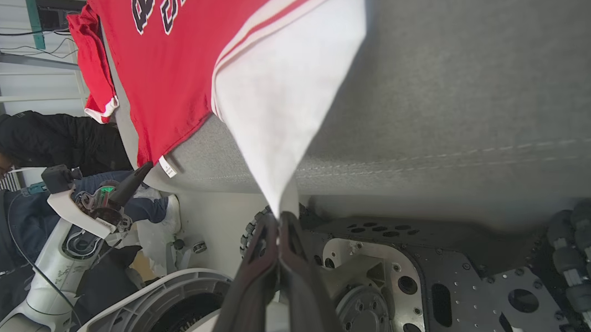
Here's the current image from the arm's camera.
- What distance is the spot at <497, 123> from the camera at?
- 0.120 meters
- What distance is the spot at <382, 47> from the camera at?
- 0.134 meters
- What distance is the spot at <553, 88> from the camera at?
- 0.106 meters
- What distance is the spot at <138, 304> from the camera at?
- 0.326 meters
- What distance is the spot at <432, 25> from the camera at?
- 0.121 meters
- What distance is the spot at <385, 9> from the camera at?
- 0.128 meters
